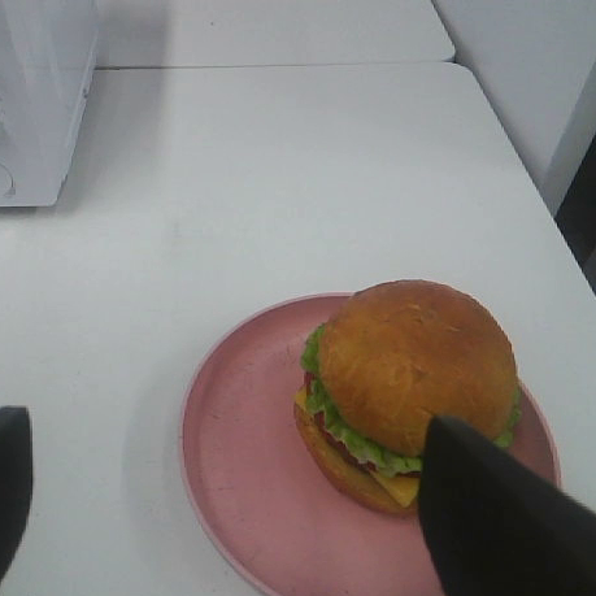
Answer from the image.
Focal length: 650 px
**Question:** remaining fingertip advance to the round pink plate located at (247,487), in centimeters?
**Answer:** 20.1 centimeters

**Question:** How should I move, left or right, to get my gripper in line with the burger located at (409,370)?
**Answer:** right

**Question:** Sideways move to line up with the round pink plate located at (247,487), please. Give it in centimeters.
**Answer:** right 1.1 centimeters

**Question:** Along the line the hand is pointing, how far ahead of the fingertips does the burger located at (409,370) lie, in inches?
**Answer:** 6.8 inches

